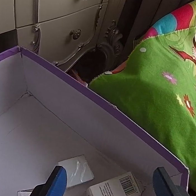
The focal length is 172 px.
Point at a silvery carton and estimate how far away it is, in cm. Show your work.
Position in the image: (75, 169)
Edges: (71, 157), (80, 183)
Size in pixels = sqrt((80 - 71)^2 + (183 - 157)^2) = 28 px
True size: about 3.9 cm
Distance = focal length * true size / size in pixels = 172 * 3.9 / 28 = 24.0 cm
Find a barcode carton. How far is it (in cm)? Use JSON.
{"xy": [114, 190], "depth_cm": 22.6}
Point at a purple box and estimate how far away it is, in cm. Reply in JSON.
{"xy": [83, 93], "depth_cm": 20.9}
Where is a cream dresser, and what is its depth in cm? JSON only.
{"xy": [0, 1], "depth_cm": 18.1}
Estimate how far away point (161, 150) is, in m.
0.194
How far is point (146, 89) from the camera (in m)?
0.207
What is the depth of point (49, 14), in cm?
26.9
